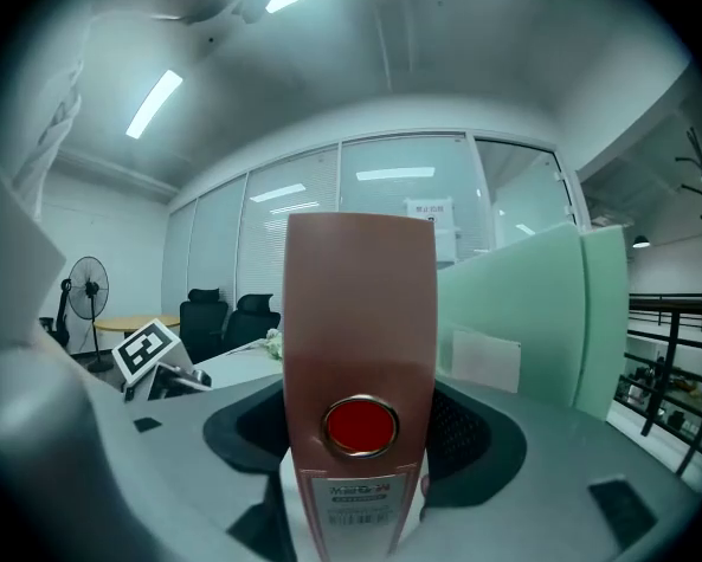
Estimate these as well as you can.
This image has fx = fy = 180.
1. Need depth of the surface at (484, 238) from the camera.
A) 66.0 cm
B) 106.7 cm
B)
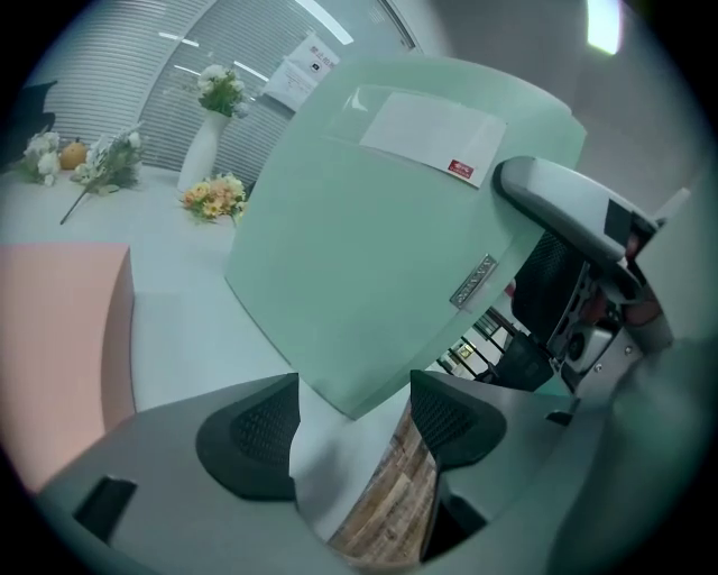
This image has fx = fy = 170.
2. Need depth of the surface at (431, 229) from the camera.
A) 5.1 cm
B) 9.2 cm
B)
